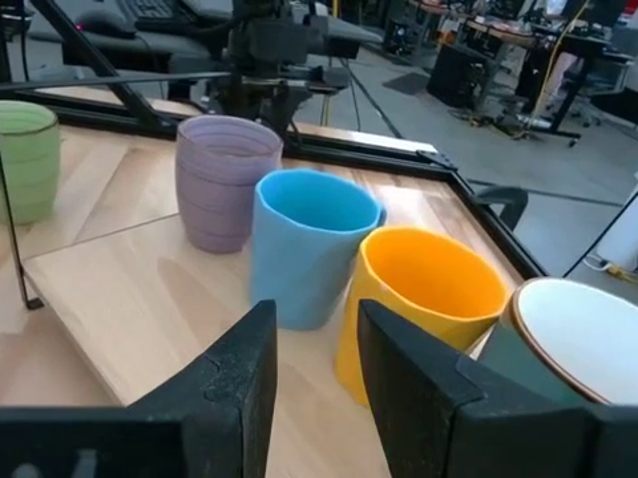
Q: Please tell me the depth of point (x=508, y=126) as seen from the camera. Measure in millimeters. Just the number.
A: 4201
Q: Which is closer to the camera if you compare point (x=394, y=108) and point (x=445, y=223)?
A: point (x=445, y=223)
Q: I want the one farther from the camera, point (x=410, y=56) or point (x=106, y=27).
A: point (x=410, y=56)
